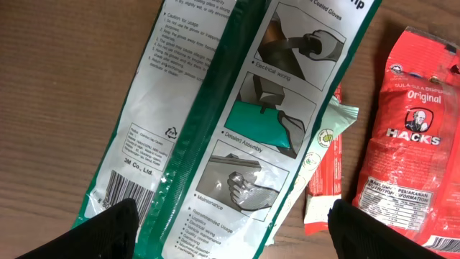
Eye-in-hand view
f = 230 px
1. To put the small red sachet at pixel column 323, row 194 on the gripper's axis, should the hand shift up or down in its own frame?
down
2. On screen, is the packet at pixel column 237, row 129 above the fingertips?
Yes
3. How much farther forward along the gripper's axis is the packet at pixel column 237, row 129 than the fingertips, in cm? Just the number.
6.4
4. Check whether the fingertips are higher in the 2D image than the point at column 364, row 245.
Yes
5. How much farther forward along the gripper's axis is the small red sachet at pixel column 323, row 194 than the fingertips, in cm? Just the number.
7.2
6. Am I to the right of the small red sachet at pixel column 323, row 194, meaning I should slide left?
No
